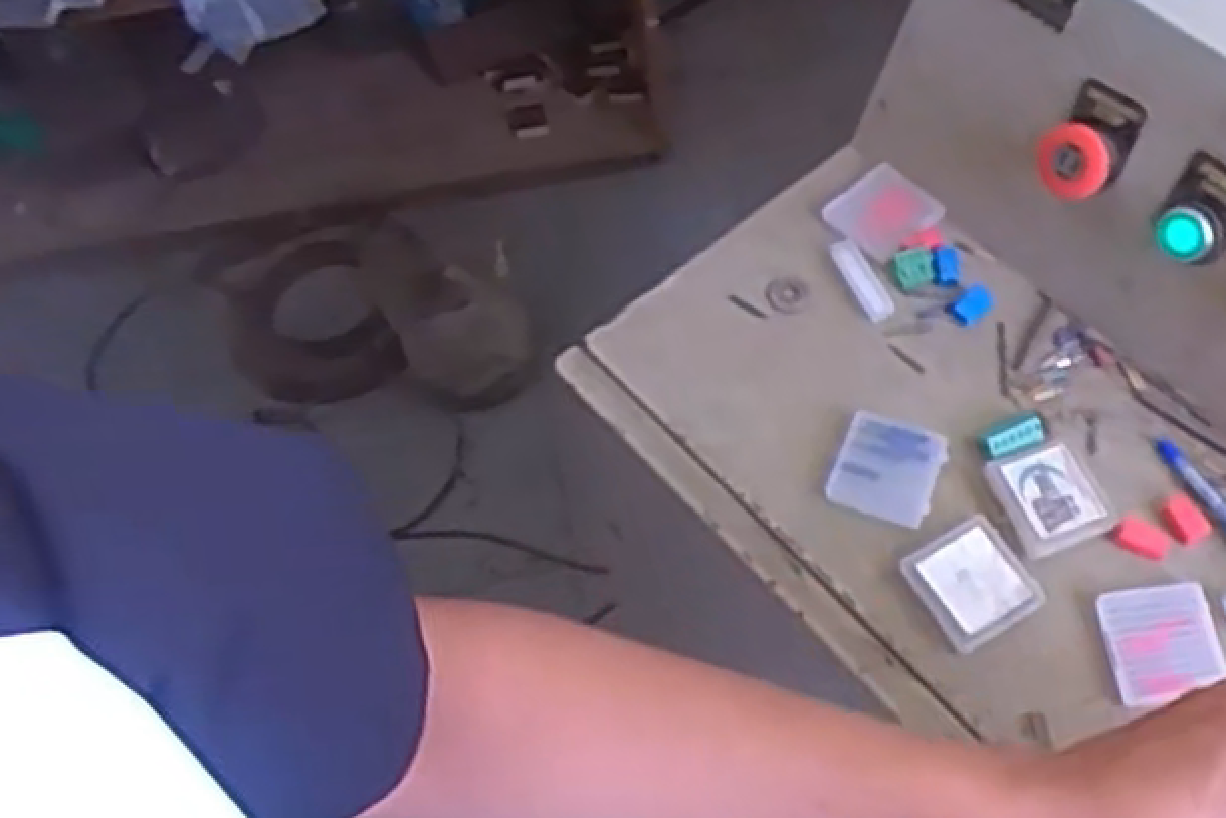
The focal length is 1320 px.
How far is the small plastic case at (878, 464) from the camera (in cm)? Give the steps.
Edges: (834, 455), (935, 488)
True size ≈ 5.5 cm
Size in the image = √((935 - 834)² + (488 - 455)²) = 106 px
Distance from the camera = focal length × true size / size in the image = 1320 × 5.5 / 106 = 68.5 cm
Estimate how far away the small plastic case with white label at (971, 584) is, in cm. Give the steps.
Edges: (935, 537), (1003, 633)
True size ≈ 5.8 cm
Size in the image = √((1003 - 935)² + (633 - 537)²) = 118 px
Distance from the camera = focal length × true size / size in the image = 1320 × 5.8 / 118 = 64.9 cm
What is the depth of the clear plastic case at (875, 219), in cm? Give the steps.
Edges: (851, 243), (917, 186)
True size ≈ 5.2 cm
Size in the image = √((917 - 851)² + (243 - 186)²) = 87 px
Distance from the camera = focal length × true size / size in the image = 1320 × 5.2 / 87 = 78.9 cm
